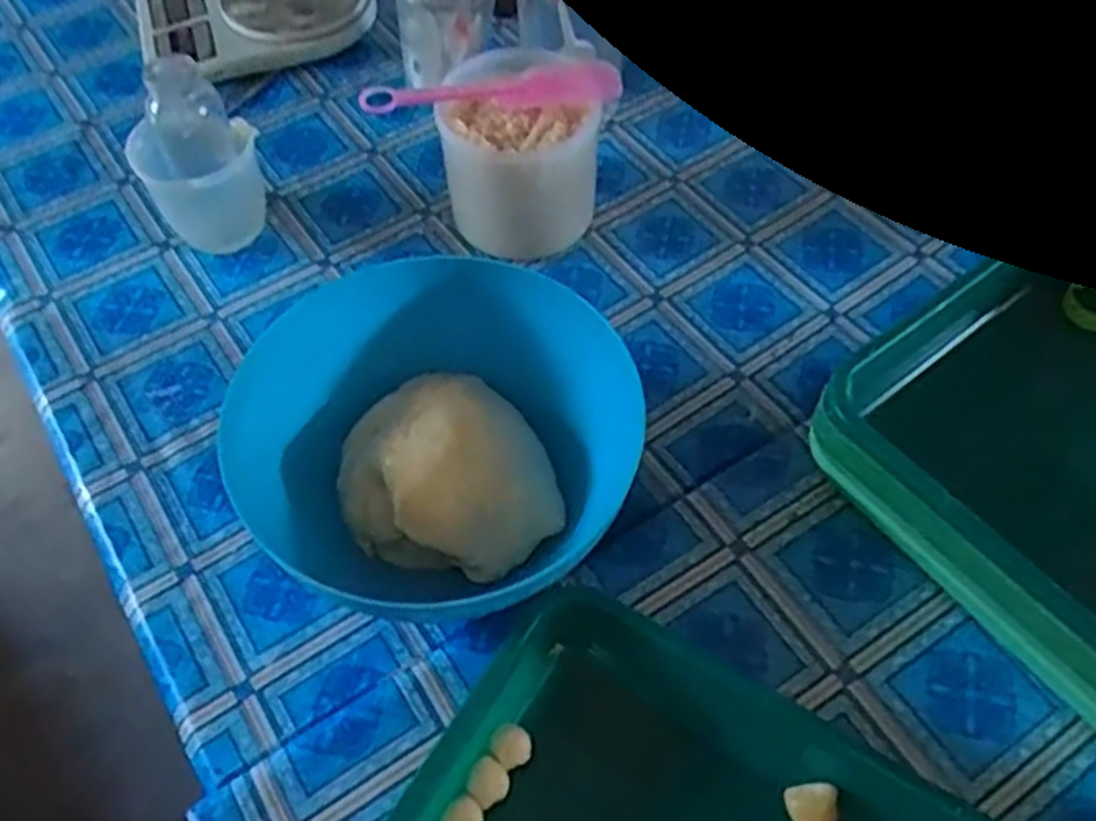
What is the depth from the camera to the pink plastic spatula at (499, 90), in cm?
69.2
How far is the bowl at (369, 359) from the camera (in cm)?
59.0
